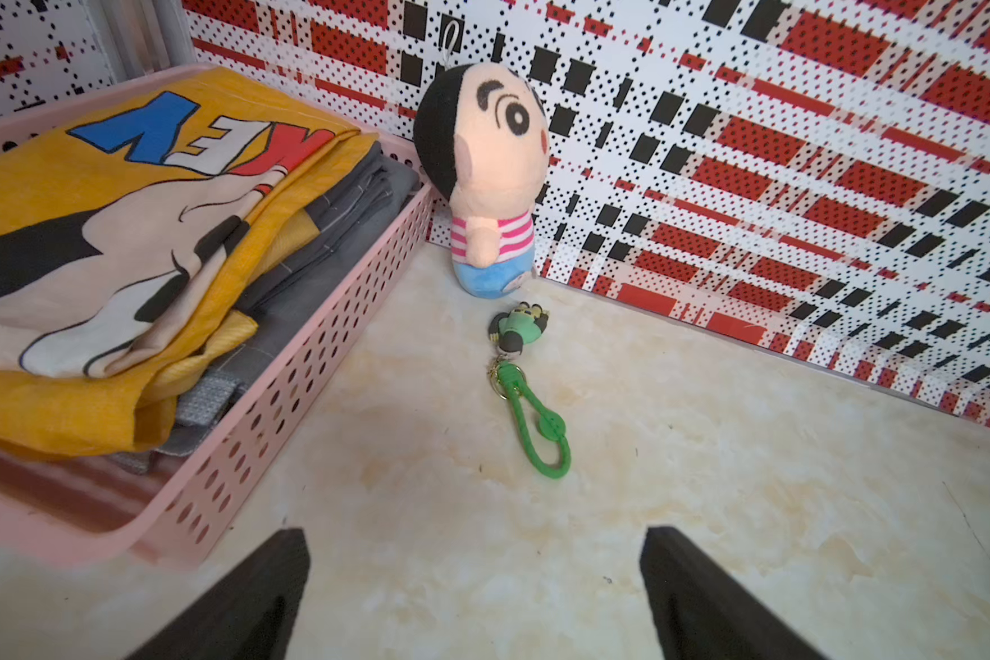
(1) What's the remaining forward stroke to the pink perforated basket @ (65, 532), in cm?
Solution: 2.1 centimeters
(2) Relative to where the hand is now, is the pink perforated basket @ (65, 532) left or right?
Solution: Left
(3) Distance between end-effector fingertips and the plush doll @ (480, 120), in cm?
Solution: 24.3 centimeters
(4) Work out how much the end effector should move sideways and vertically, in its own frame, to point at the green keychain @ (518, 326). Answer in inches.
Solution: Right: 1.5 inches / down: 2.2 inches
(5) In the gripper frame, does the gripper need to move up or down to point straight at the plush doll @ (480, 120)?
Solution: Up
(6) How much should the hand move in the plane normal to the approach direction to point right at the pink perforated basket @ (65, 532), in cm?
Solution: Left: 13.5 centimeters / down: 2.3 centimeters
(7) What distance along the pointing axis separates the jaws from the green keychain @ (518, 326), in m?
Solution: 0.231 meters
